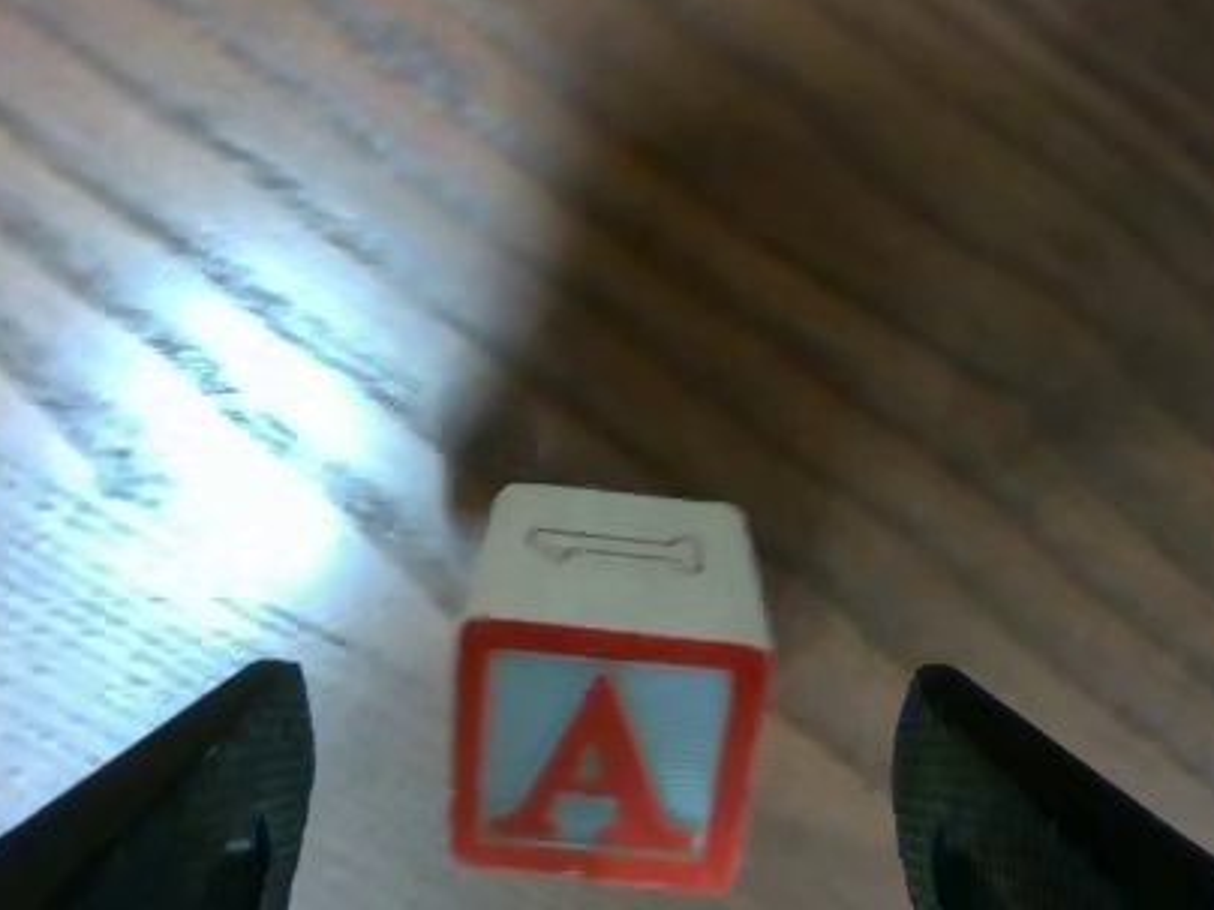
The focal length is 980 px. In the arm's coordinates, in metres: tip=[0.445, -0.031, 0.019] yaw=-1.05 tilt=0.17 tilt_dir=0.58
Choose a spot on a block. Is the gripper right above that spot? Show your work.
Block: at (614, 719)
Where the gripper would land: (584, 714)
Offset right in the image ≈ 0.002 m
Offset up in the image ≈ 0.001 m
Image right, in the arm's axes = (cos(yaw), sin(yaw)) = (cos(-1.05), sin(-1.05)) = (0.498, -0.867)
Image up, in the arm's axes = (-sin(yaw), cos(yaw)) = (0.867, 0.498)
Move = offset right × image right + offset up × image up = 0.002 × (0.498, -0.867) + 0.001 × (0.867, 0.498) = (0.002, -0.001) m
Goal = tip + move = (0.445, -0.031) + (0.002, -0.001) = (0.447, -0.032) m
Distance to move = √(0.002² + (-0.001)²) = 0.002 m
Lined up (within 0.02 m)? 0.002 < 0.02, so yes
